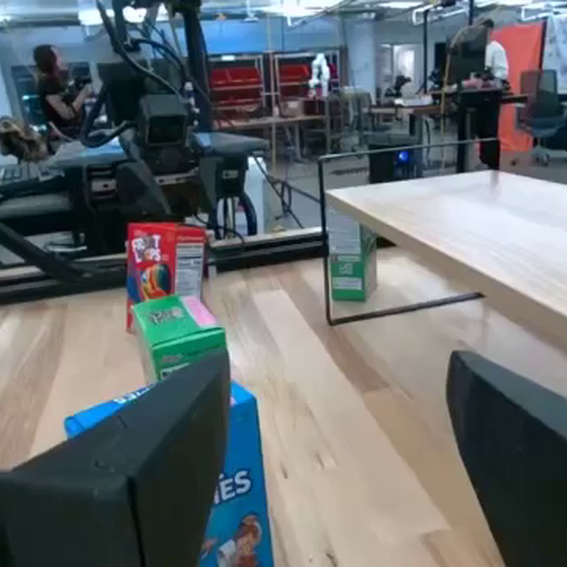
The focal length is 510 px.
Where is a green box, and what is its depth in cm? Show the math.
Position in the image: (353, 238)
Edges: (329, 254), (375, 254)
Span in the image = 375 − 329 = 46 px
Real span ≈ 5.3 cm
Depth = focal length × real span ÷ span in the image = 510 × 5.3 ÷ 46 = 58.8 cm
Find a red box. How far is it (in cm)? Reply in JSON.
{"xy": [164, 243], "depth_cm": 49.4}
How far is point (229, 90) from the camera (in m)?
3.786
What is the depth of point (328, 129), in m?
3.811
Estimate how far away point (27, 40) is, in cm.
346.9
